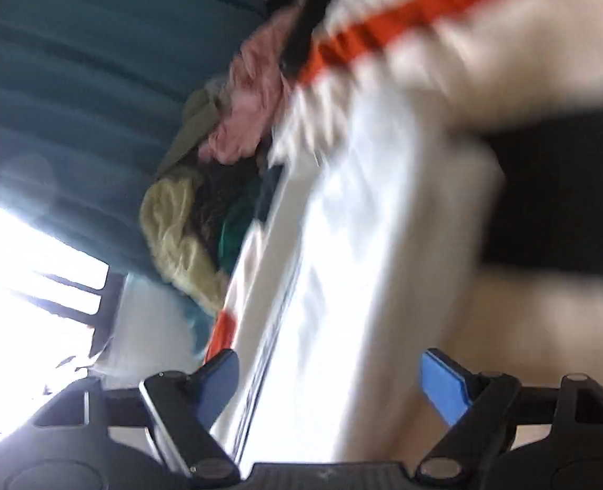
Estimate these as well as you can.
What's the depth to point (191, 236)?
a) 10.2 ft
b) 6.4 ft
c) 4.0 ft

c

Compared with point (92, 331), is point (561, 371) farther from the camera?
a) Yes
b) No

b

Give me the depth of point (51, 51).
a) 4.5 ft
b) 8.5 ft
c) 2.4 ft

a

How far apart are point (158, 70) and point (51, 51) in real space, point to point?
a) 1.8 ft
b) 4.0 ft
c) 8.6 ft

a

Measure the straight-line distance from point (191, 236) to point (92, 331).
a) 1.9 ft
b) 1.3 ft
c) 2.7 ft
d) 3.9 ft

c

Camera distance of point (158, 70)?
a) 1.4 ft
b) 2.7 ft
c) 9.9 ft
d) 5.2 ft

d

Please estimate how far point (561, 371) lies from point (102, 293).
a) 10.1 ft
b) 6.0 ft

b

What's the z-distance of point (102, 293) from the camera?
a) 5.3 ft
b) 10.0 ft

a

